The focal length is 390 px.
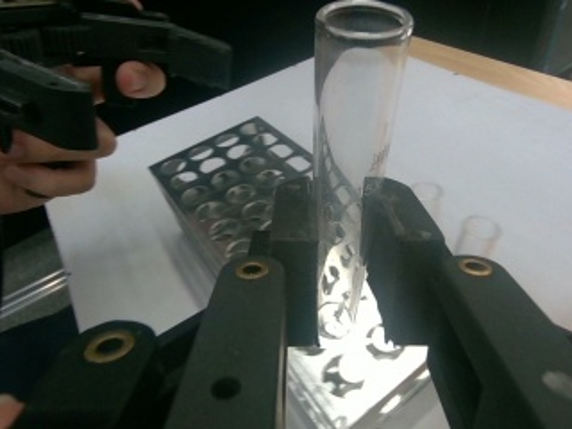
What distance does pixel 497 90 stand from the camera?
443 mm

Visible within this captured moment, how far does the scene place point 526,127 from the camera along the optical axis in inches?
14.98

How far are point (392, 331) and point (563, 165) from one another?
0.346 meters

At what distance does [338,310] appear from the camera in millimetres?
102

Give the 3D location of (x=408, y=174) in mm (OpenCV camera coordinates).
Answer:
(116, -38, 360)

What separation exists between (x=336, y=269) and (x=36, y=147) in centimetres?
18.0

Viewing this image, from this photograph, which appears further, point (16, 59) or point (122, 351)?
point (16, 59)

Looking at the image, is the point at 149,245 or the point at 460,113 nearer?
the point at 149,245

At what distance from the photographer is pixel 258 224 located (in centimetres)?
23.9

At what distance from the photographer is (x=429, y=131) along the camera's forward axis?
0.404 metres

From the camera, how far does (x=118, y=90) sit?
0.739 feet

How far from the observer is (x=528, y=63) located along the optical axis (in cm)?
136.1

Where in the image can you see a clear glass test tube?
[360, 99]

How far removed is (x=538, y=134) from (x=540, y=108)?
5.5cm

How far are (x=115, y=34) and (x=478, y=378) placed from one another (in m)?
0.227

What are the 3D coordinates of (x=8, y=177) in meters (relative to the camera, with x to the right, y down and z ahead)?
(-0.151, -0.020, 0.221)

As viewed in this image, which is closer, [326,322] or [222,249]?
[326,322]

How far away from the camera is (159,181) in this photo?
0.297 meters
